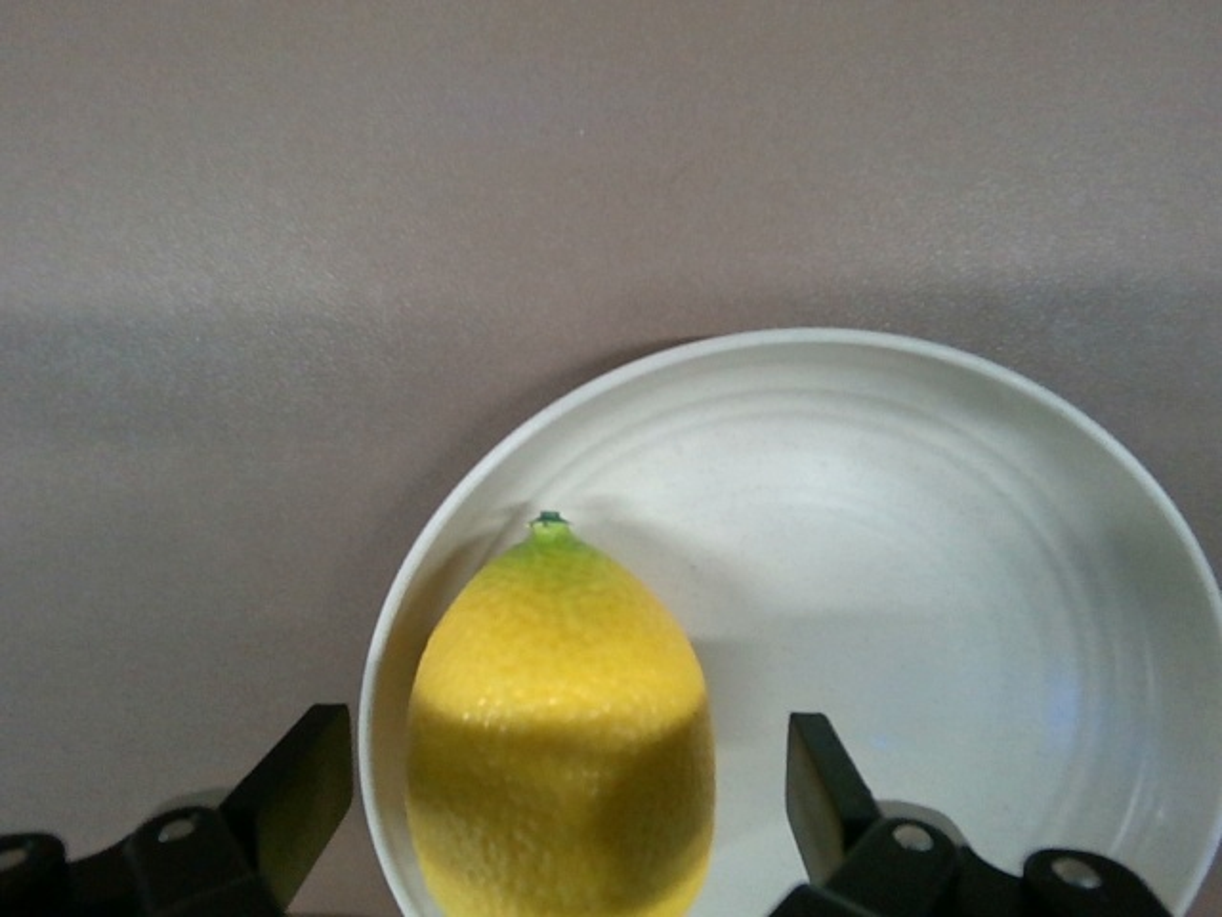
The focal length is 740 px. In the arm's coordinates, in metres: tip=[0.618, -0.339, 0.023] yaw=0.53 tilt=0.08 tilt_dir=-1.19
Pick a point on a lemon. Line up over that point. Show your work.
Lemon: pixel (562, 734)
Spot straight below the gripper: (570, 746)
Error right in the image ≈ 0.001 m
Error up in the image ≈ 0.021 m
Image right, in the arm's axes = (cos(yaw), sin(yaw)) = (cos(0.53), sin(0.53)) = (0.863, 0.506)
Image up, in the arm's axes = (-sin(yaw), cos(yaw)) = (-0.506, 0.863)
Move = error right × image right + error up × image up = 0.001 × (0.863, 0.506) + 0.021 × (-0.506, 0.863) = (-0.010, 0.019) m
Target = tip + move = (0.618, -0.339) + (-0.010, 0.019) = (0.608, -0.320) m
Length of the move = √((-0.010)² + 0.019²) = 0.021 m
Lined up before moving (within 0.02 m)? 0.021 ≥ 0.02, so no
